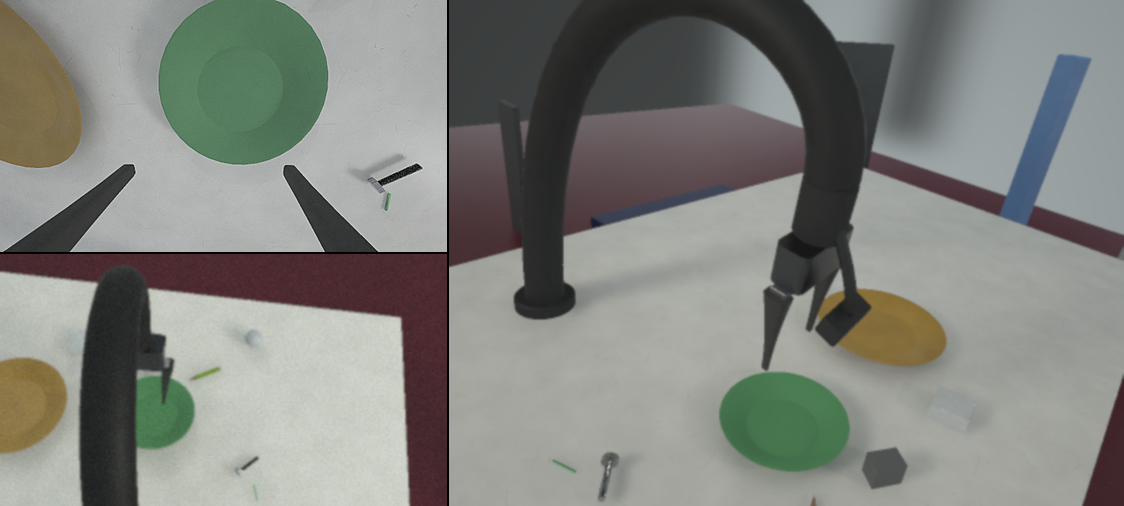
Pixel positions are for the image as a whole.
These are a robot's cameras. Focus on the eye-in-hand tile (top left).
The fingertips would come level with the bolt after a forward move of 89 millimeters.
Distance from the fingertips to the driver bit: 281 millimeters.
In my own camera frame, to point at the bolt I have to go down.
Measured sideways from the fingers, the position of the bolt is 216 millimeters right.
